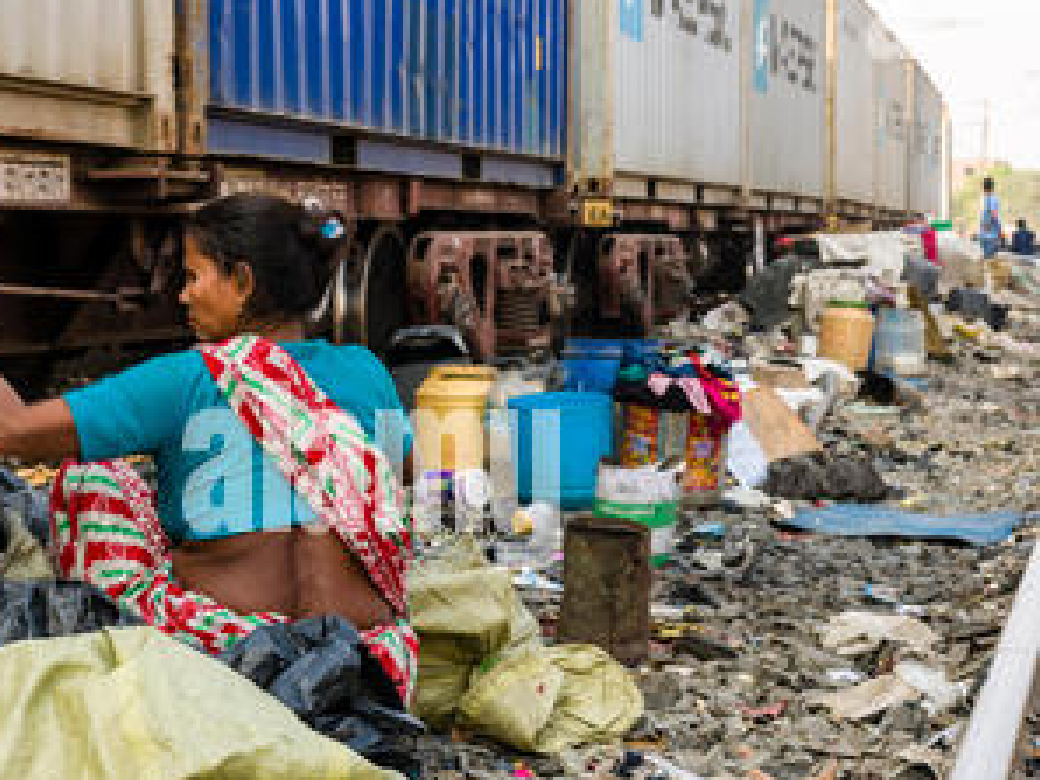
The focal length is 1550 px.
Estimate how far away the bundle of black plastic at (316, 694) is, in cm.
291.6
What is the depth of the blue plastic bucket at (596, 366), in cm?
731.6
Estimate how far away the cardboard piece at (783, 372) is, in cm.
926.6
